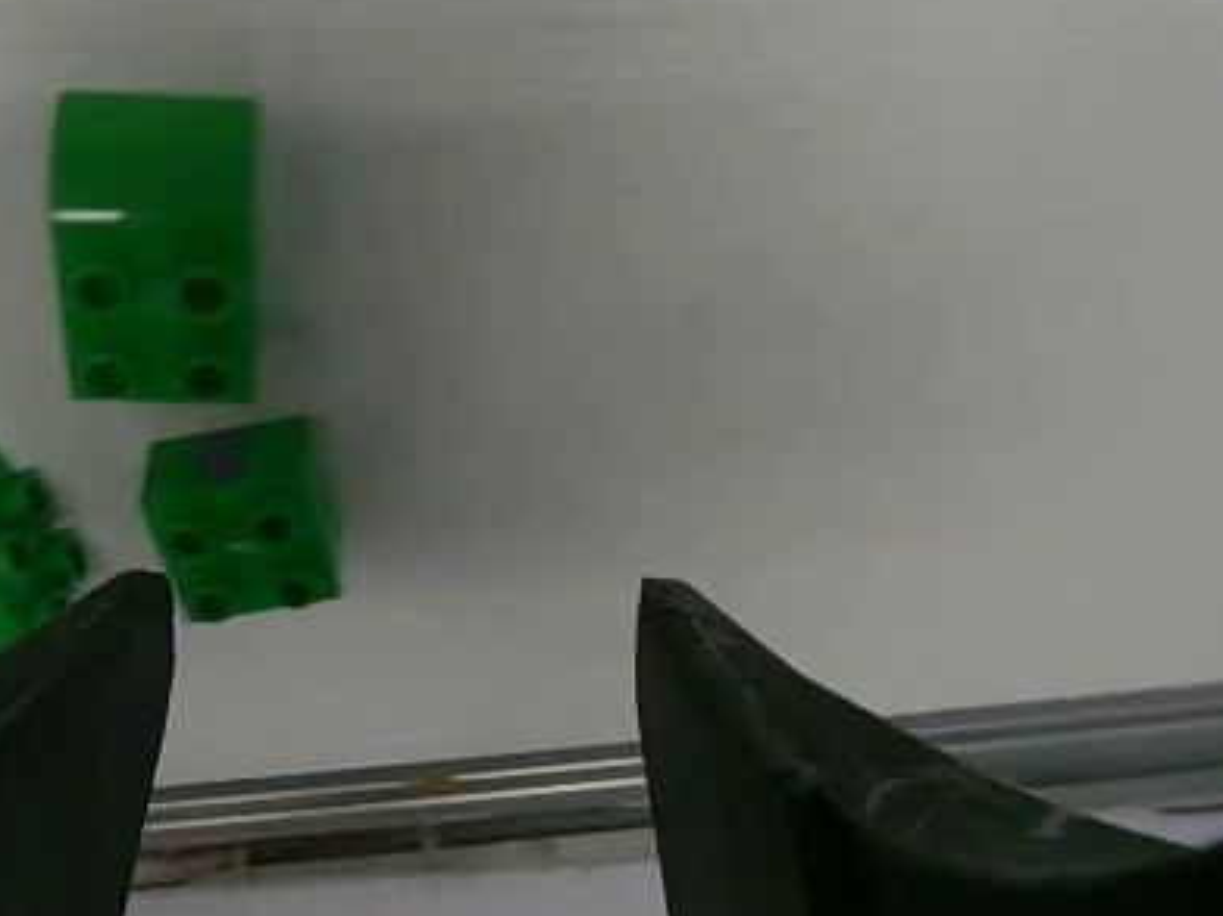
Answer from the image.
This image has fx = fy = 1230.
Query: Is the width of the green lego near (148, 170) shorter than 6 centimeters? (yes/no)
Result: yes
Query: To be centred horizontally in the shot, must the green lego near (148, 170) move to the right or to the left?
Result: right
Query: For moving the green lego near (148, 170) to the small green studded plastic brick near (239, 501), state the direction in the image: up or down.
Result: down
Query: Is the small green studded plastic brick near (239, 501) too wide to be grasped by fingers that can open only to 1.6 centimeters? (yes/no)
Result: yes
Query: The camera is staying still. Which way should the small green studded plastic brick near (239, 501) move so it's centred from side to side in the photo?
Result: right
